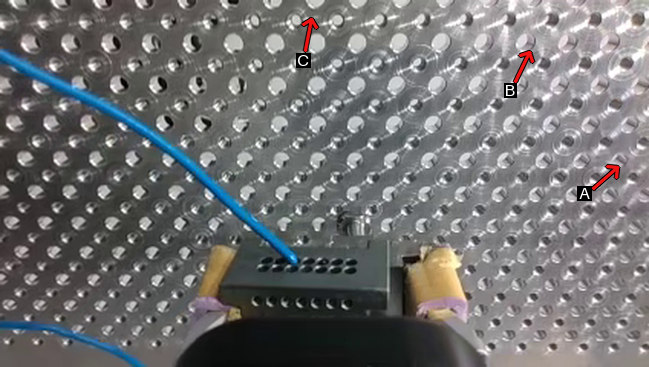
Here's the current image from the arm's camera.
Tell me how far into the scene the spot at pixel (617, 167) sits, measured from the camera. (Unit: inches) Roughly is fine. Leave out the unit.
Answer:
10
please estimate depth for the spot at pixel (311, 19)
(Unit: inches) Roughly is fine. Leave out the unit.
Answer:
9
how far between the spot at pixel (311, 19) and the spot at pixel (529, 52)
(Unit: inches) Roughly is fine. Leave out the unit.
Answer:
4
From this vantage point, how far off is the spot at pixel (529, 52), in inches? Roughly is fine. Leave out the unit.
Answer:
9
